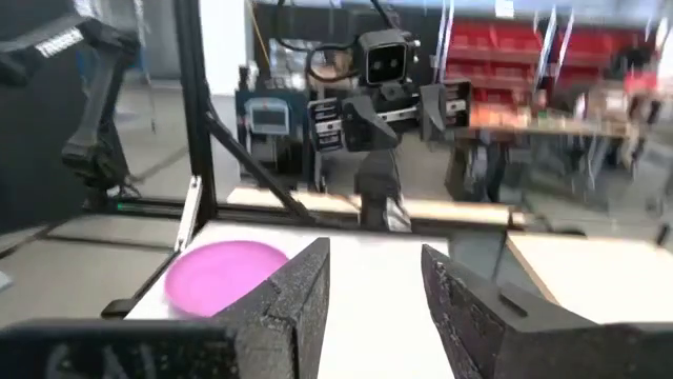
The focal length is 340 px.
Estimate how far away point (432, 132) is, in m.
0.36
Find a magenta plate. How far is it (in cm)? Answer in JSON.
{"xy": [218, 273], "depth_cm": 56.2}
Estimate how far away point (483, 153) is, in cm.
274.9
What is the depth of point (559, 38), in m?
3.48
